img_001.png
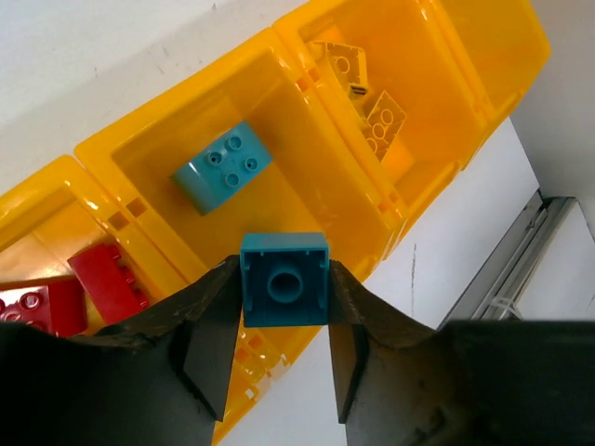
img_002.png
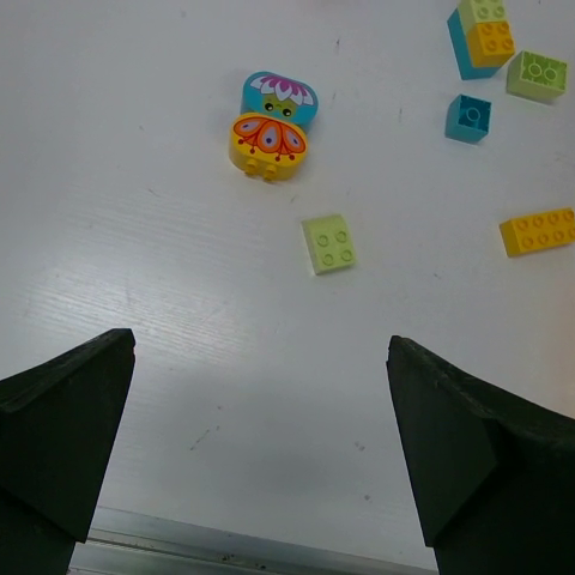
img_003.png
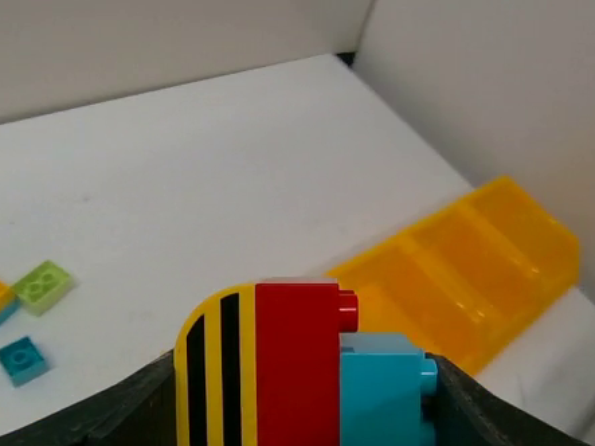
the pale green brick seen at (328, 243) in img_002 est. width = 0.035 metres.
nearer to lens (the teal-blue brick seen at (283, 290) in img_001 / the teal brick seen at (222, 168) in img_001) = The teal-blue brick.
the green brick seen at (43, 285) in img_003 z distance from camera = 0.506 metres.
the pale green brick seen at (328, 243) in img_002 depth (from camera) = 0.382 metres.
